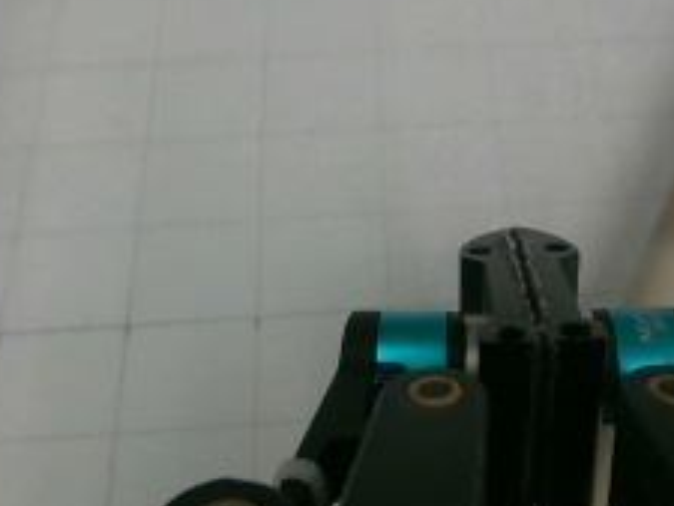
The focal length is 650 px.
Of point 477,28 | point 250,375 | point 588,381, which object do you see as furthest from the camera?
point 477,28

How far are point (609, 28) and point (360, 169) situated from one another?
0.06m

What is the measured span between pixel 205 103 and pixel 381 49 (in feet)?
0.12

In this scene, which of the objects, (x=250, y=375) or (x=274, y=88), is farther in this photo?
(x=274, y=88)

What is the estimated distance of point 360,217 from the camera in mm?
123

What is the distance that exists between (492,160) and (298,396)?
0.188ft

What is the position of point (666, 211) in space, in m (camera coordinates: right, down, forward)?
(0.062, -0.008, 0.114)

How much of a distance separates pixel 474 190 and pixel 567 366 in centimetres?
5.6

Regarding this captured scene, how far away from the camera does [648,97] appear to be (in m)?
0.12

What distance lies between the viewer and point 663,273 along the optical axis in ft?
0.35

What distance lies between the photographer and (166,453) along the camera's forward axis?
11.1 cm

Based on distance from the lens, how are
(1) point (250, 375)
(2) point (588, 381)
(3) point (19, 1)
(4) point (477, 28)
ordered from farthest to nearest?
(3) point (19, 1)
(4) point (477, 28)
(1) point (250, 375)
(2) point (588, 381)

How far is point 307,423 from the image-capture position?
0.356 ft

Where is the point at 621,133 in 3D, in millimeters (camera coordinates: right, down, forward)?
(56, -24, 122)

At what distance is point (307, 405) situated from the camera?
11.0cm

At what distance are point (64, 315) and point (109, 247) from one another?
0.01m

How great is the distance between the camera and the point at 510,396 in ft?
0.24

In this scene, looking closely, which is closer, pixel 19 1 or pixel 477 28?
pixel 477 28

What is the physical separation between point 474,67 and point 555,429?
8.4cm

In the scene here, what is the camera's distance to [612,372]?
0.237ft

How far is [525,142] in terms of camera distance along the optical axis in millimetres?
124

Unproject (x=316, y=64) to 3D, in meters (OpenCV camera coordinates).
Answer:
(-0.004, -0.039, 0.138)

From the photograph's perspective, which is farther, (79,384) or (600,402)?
(79,384)
